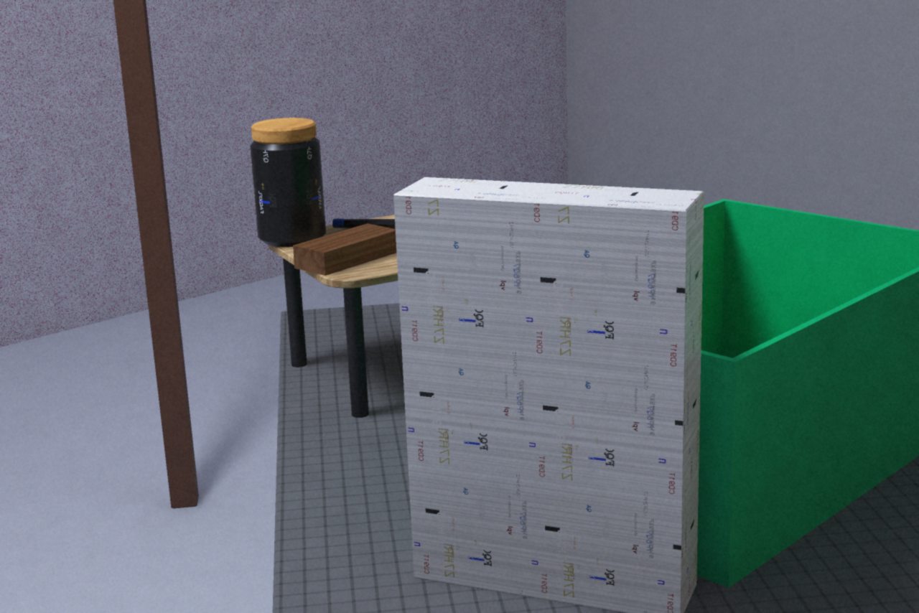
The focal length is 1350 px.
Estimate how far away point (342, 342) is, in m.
1.481
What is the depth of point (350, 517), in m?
1.079
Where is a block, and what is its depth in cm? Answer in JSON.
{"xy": [344, 249], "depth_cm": 125.1}
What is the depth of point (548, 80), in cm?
495.5
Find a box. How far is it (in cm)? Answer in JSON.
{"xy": [553, 388], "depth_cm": 89.5}
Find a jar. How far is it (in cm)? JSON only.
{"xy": [287, 181], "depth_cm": 131.2}
